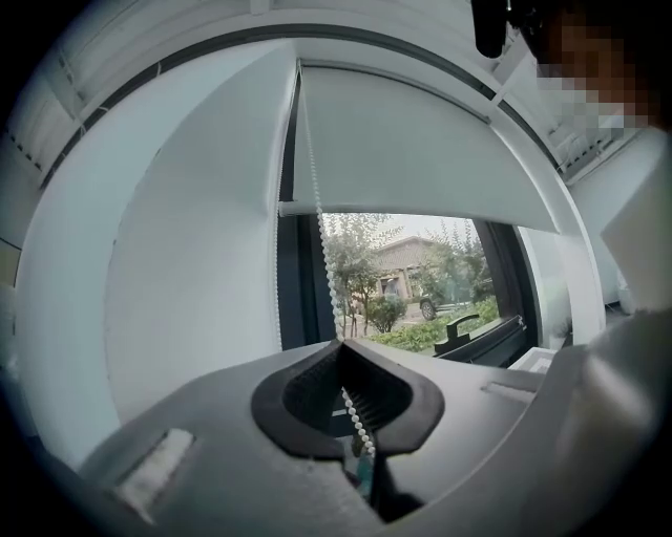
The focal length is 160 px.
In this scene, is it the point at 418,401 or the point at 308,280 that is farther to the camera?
the point at 308,280

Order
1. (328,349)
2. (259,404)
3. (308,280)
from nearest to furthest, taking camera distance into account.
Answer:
(259,404)
(328,349)
(308,280)

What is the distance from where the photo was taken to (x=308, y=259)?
0.976 feet

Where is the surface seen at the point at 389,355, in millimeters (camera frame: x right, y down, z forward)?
(30, 51, 81)

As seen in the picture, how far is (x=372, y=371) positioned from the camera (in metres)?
0.075

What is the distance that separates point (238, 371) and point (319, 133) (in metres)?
0.449

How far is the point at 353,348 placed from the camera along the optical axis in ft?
0.298

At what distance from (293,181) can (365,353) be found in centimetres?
29.9

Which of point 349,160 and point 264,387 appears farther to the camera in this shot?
point 349,160

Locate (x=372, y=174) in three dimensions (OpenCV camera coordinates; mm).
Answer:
(71, -186, 290)

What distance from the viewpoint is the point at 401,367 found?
66mm

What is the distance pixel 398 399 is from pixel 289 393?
0.160 ft

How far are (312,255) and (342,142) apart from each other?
0.272 metres

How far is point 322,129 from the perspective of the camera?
0.319m

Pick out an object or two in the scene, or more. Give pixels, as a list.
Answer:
- chain (329, 274)

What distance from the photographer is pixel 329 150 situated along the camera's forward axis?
0.985 feet

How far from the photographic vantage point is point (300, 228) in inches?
12.20

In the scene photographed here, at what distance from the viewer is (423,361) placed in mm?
68
